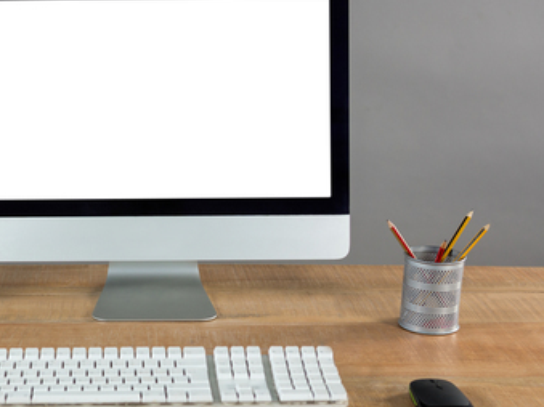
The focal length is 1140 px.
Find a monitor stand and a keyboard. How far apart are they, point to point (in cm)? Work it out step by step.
Monitor stand: at (153, 294), depth ≈ 160.3 cm
Keyboard: at (150, 378), depth ≈ 128.0 cm
Offset in the image plane ≈ 7.8 cm
Depth offset = 160.3 - 128.0 = 32.3 cm
Total distance = √(offset in the image plane² + depth offset²) = √(7.8² + 32.3²) = 33.2 cm
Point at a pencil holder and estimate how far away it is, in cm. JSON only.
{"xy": [430, 292], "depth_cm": 146.1}
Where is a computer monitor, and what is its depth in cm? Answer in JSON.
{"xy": [153, 130], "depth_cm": 157.2}
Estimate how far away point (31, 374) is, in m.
1.289
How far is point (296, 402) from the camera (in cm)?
124.6
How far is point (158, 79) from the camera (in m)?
1.566
